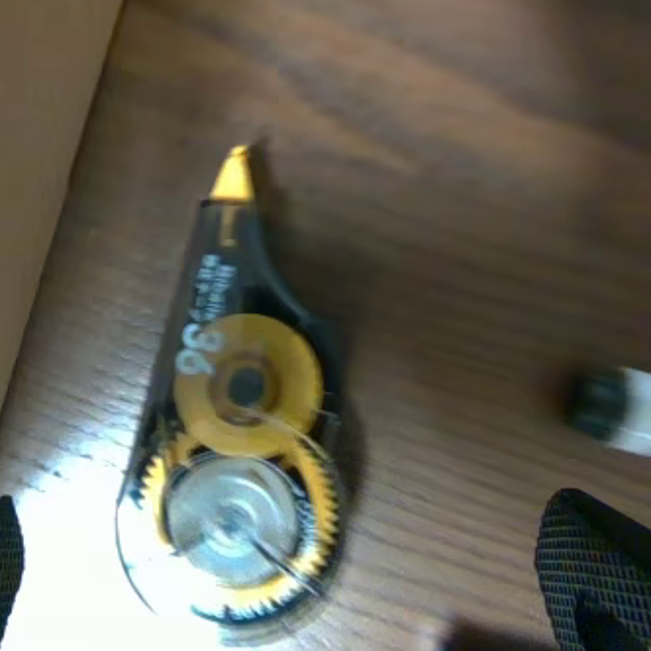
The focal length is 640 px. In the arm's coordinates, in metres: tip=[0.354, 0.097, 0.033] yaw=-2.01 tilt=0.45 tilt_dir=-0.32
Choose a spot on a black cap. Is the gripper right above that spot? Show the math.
Black cap: at (600, 404)
Spot straight below the gripper: (282, 484)
Offset right in the picture ~ 0.062 m
Offset up in the picture ~ 0.017 m
Picture right, in the arm's axes = (cos(yaw), sin(yaw)) = (cos(-2.01), sin(-2.01)) = (-0.425, -0.905)
Picture up, in the arm's axes = (-sin(yaw), cos(yaw)) = (0.905, -0.425)
Move = offset right * picture right + offset up * picture up = 0.062 * (-0.425, -0.905) + 0.017 * (0.905, -0.425) = (-0.011, -0.063) m
Target = tip + move = (0.354, 0.097) + (-0.011, -0.063) = (0.343, 0.034) m
Distance to move = sqrt((-0.011)**2 + (-0.063)**2) = 0.064 m
Lined up (within 0.02 m)? 0.064 >= 0.02, so no
